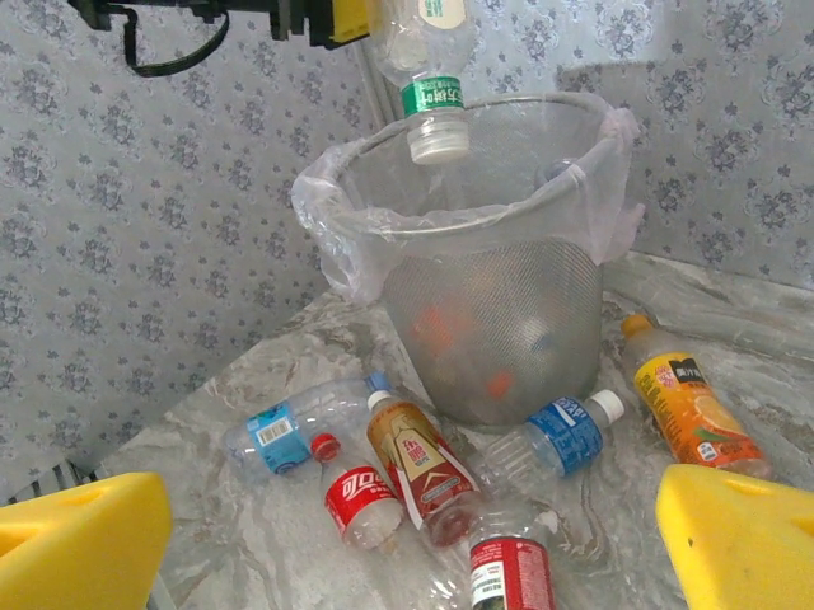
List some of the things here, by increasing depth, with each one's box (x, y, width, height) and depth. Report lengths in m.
plastic bottle red label: [471, 538, 85, 72], 0.368 m
mesh trash can: [293, 94, 351, 333], 0.381 m
orange juice bottle: [622, 314, 149, 165], 0.418 m
plastic bottle blue label: [528, 398, 75, 77], 0.448 m
plastic bottle red label: [324, 465, 73, 70], 0.463 m
clear plastic trash bag: [291, 93, 353, 209], 0.516 m
plastic bottle blue label: [247, 402, 63, 72], 0.543 m

